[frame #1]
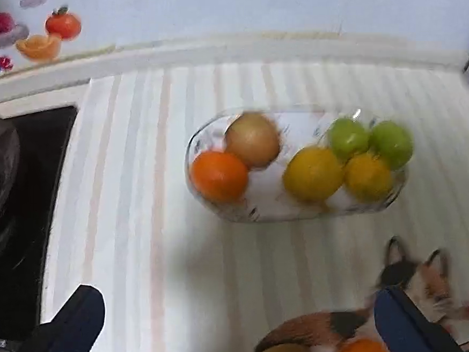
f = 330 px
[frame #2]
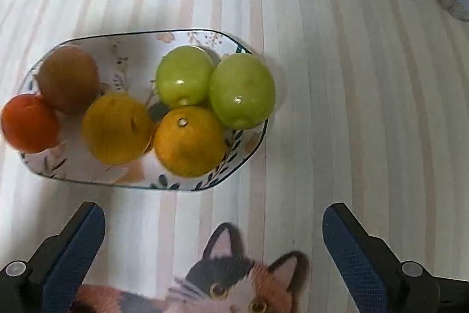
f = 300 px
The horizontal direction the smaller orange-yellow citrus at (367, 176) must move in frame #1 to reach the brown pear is left.
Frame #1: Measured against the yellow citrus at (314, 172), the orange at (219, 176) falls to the left in the image.
